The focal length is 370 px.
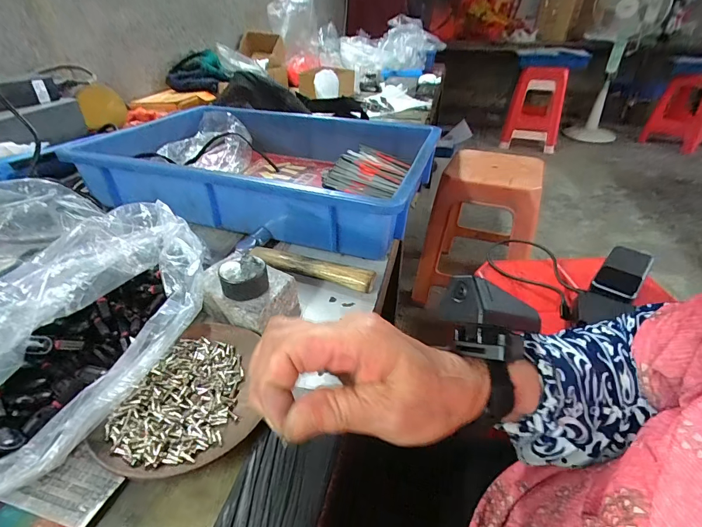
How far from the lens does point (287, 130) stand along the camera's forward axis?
0.628 metres

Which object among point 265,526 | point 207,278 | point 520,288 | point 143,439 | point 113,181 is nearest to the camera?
point 265,526

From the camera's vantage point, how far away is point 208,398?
249 millimetres

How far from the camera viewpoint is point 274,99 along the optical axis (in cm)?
68.9

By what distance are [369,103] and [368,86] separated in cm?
30.8

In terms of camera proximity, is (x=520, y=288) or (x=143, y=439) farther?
(x=520, y=288)

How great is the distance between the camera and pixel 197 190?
41.9cm

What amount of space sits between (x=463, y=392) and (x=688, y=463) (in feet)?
0.321

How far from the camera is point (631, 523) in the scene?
170 mm

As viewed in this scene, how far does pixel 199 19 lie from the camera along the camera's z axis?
949mm

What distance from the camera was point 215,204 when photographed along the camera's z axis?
1.380 ft

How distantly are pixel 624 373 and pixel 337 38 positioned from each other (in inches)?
55.74

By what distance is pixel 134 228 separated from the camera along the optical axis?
1.077 ft

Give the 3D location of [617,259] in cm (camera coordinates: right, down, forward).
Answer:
(40.0, -0.6, 56.1)

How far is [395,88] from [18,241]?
1.059m

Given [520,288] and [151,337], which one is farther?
[520,288]

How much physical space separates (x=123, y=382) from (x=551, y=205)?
2.128 meters

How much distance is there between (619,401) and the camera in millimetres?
268

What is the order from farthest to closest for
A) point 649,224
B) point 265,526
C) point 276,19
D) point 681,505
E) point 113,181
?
point 649,224 > point 276,19 > point 113,181 > point 265,526 > point 681,505

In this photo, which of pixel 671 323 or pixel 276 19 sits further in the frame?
pixel 276 19

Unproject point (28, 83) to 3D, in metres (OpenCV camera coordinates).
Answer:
(-0.458, -0.255, 0.532)

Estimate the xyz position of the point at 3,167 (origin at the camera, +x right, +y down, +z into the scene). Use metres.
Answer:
(-0.422, -0.116, 0.455)

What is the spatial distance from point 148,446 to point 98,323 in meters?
0.123
